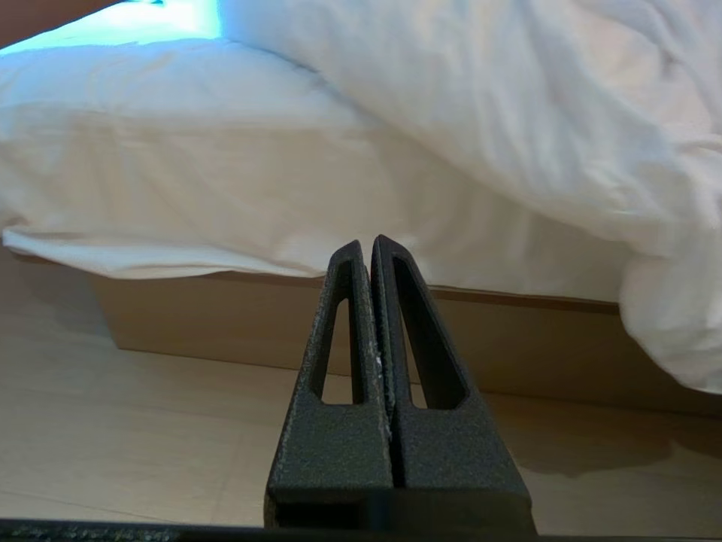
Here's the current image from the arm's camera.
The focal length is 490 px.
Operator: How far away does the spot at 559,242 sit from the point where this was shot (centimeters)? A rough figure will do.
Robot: Approximately 63 centimeters
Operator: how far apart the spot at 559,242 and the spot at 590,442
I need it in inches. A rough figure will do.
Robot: Approximately 17 inches
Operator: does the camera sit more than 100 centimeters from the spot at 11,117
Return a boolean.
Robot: False
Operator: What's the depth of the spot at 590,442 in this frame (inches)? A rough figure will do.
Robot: Approximately 34 inches
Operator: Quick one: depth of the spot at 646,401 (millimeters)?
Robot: Approximately 892 millimeters
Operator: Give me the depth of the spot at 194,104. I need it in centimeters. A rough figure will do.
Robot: Approximately 62 centimeters
